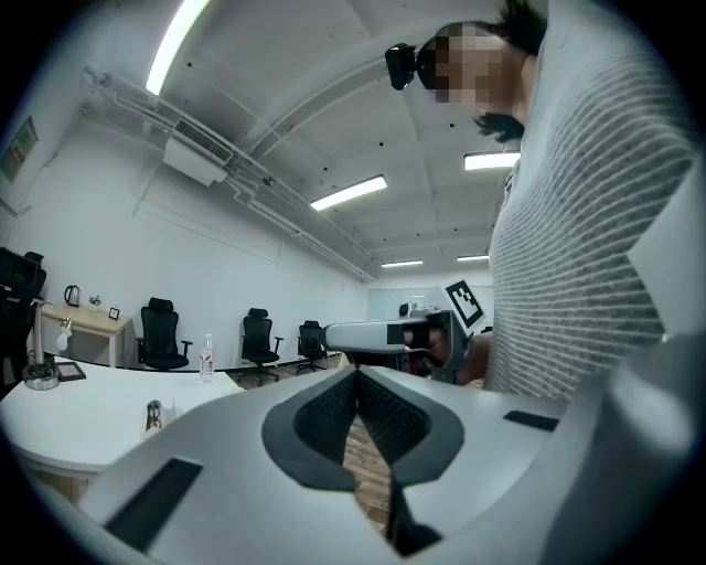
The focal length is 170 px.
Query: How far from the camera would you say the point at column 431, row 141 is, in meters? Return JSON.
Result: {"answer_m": 1.99}
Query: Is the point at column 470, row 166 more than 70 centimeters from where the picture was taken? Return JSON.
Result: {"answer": true}
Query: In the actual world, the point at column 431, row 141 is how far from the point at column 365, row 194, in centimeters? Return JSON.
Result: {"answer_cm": 170}
